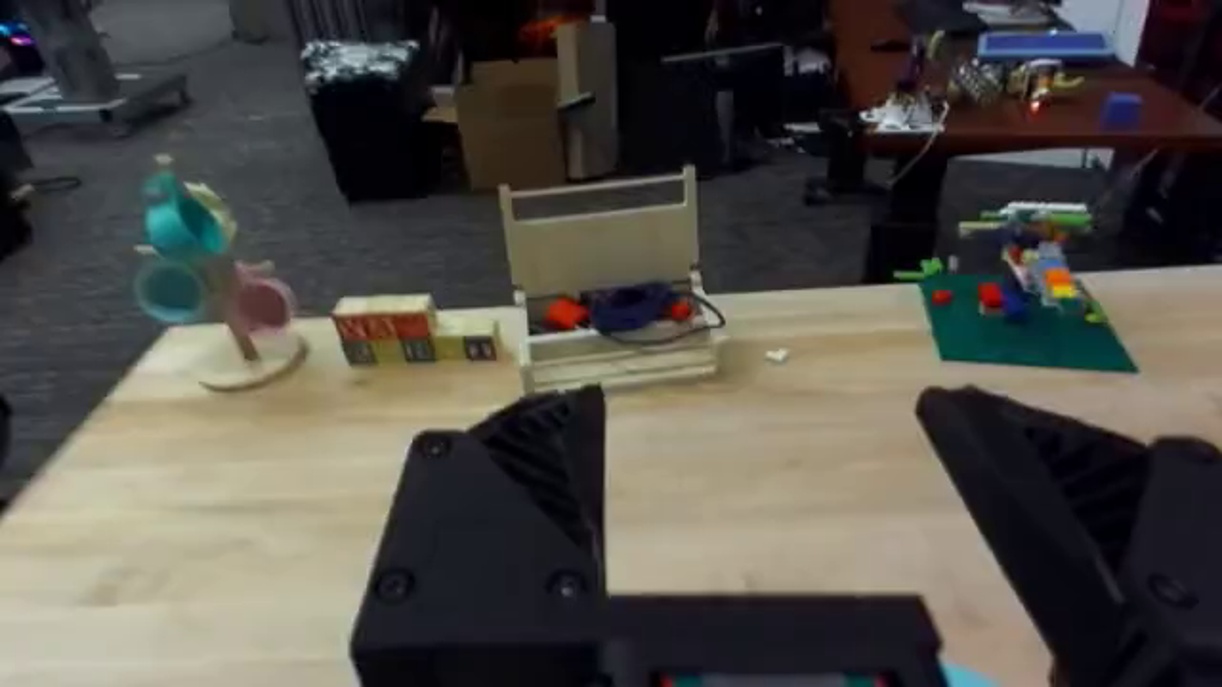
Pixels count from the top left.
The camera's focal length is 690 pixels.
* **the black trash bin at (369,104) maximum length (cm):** 70.9
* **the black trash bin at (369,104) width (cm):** 50.7
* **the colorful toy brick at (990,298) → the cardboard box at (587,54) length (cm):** 275.4
